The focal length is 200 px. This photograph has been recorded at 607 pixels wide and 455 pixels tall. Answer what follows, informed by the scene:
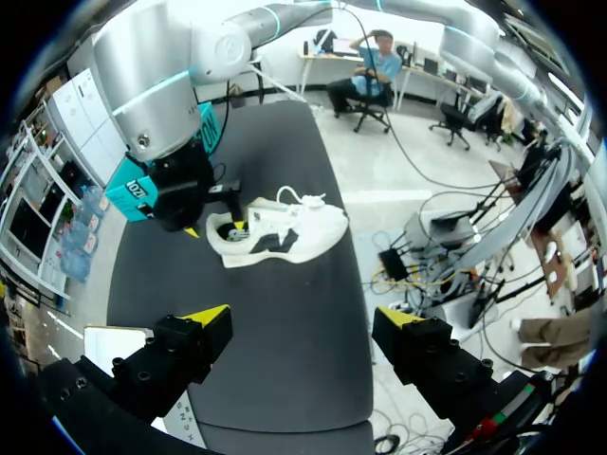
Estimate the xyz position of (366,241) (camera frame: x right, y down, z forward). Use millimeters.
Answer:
(374, 51, 1157)

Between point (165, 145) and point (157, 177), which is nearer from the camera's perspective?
point (165, 145)

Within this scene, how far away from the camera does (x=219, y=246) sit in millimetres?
357

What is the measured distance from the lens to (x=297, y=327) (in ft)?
1.155

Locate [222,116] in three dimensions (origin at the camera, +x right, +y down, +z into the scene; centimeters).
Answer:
(-39.8, -56.9, 80.0)

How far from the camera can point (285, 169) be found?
1.869ft

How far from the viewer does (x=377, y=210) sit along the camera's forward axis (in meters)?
1.411

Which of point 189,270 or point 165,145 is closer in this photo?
point 165,145

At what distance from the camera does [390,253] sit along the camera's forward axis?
1083mm

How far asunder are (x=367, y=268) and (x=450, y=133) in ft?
9.142

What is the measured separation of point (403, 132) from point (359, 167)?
1070 millimetres

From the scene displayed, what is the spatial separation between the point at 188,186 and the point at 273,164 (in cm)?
40.2

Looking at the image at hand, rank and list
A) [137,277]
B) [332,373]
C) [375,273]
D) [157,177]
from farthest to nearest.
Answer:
[375,273], [137,277], [332,373], [157,177]

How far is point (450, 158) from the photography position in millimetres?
1832

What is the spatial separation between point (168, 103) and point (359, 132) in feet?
7.346

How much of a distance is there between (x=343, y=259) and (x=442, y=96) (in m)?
4.443

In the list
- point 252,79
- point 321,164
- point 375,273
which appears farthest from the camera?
point 252,79

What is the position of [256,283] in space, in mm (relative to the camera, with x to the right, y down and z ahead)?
(-98, 106, 397)

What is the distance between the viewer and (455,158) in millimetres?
1840

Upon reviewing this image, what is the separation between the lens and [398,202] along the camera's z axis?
146.0cm

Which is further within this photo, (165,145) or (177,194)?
(177,194)

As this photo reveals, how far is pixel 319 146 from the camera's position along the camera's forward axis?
2.060 ft

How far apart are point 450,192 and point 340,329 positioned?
1882mm
